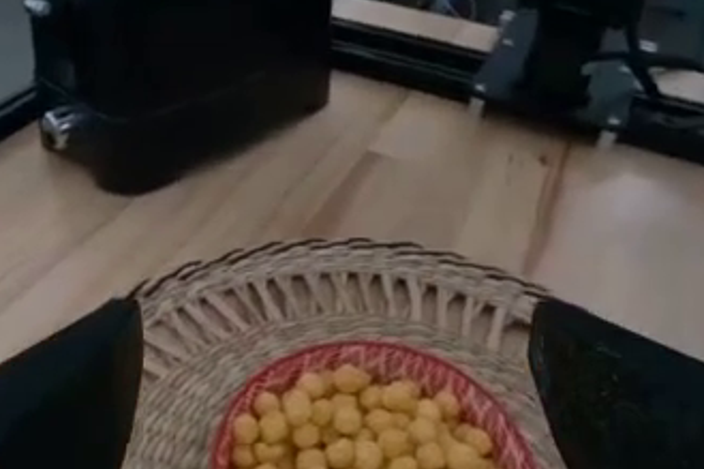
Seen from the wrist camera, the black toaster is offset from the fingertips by 8cm to the left.
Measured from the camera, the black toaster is 44cm away.
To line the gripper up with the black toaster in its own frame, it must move 2cm up.
